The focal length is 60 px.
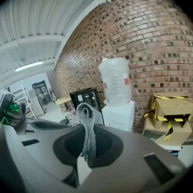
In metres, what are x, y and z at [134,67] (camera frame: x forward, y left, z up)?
(0.584, -0.457, 0.340)

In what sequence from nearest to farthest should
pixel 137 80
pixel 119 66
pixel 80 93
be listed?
pixel 119 66, pixel 137 80, pixel 80 93

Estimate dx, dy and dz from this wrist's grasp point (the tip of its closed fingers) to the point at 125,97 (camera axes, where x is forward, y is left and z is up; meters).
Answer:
(0.432, -0.304, 0.041)

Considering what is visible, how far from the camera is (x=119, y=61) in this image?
418mm

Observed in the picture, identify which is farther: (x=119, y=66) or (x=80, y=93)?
(x=80, y=93)

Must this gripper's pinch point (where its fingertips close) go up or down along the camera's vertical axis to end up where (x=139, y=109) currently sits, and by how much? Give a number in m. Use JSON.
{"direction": "down", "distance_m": 0.141}

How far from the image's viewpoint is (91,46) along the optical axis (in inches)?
29.89

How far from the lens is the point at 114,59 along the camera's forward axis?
417 mm

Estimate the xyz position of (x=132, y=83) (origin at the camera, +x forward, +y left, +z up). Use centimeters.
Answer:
(66.8, -46.9, 16.3)

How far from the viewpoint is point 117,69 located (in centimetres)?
44.1

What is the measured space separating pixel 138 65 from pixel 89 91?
0.755m

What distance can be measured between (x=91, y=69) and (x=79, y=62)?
0.362 metres

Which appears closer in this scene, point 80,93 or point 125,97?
point 125,97

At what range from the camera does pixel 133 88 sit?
690 mm

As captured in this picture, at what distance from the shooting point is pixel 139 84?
621 mm

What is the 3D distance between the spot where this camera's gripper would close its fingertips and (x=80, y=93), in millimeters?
814

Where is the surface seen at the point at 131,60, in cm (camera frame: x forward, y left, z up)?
(56.6, -42.7, 42.3)

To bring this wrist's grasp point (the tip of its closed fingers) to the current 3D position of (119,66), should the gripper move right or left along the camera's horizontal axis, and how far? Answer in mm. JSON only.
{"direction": "right", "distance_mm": 211}

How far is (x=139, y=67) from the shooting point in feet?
1.804

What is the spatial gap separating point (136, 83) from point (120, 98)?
337mm

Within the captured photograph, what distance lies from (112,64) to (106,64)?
0.169ft

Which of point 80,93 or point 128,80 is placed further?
point 80,93

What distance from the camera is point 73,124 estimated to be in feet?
4.845

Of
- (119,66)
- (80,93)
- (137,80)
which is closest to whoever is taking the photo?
(119,66)

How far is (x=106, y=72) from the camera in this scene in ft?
1.594

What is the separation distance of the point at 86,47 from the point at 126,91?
0.979 meters

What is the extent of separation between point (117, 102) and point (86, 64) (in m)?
0.868
